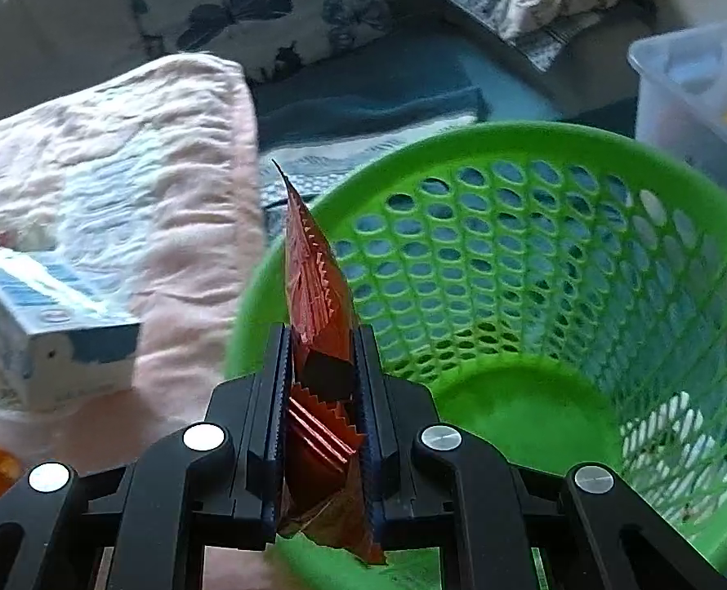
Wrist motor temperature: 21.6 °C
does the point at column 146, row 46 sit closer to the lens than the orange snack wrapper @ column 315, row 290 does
No
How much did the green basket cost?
I can't tell from the photo.
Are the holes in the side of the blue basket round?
The basket is green, not blue.
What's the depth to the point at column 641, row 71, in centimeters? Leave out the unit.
47.0
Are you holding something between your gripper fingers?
Yes, a crinkled wrapper.
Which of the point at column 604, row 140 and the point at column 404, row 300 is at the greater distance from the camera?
point at column 404, row 300
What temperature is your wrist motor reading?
My wrist motor is reading 21.6 °C.
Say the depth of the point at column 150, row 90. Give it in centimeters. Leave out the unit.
45.7
